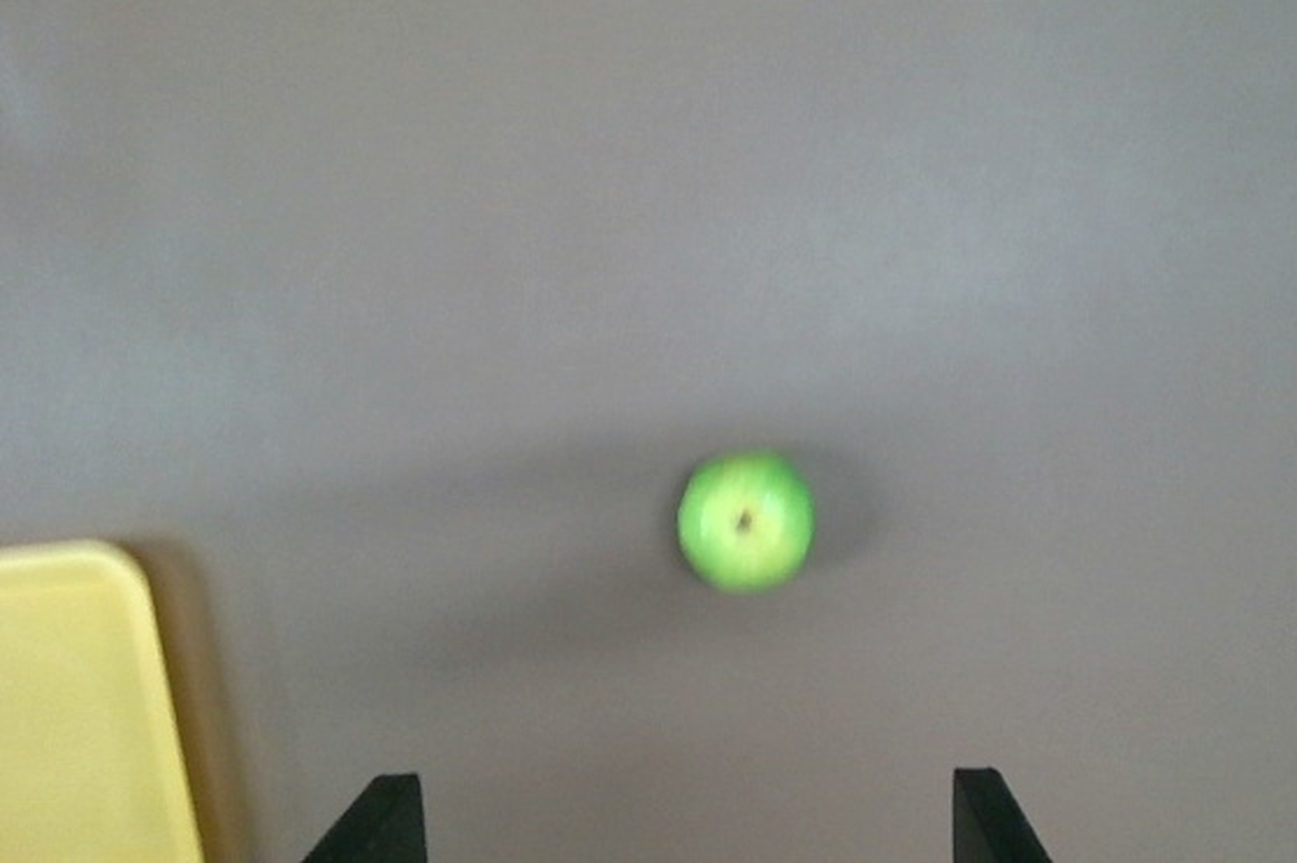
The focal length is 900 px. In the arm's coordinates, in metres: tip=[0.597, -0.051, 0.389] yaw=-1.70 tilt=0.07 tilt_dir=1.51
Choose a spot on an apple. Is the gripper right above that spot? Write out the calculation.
Apple: at (745, 520)
Where the gripper would land: (764, 498)
Gap right in the image ~ -0.010 m
Gap up in the image ~ -0.011 m
Image right, in the arm's axes = (cos(yaw), sin(yaw)) = (cos(-1.70), sin(-1.70)) = (-0.129, -0.992)
Image up, in the arm's axes = (-sin(yaw), cos(yaw)) = (0.992, -0.129)
Move = gap right * image right + gap up * image up = -0.010 * (-0.129, -0.992) + (-0.011) * (0.992, -0.129) = (-0.010, 0.011) m
Target = tip + move = (0.597, -0.051) + (-0.010, 0.011) = (0.587, -0.040) m
Distance to move = sqrt((-0.010)**2 + 0.011**2) = 0.015 m
Lined up (within 0.02 m)? 0.015 < 0.02, so yes
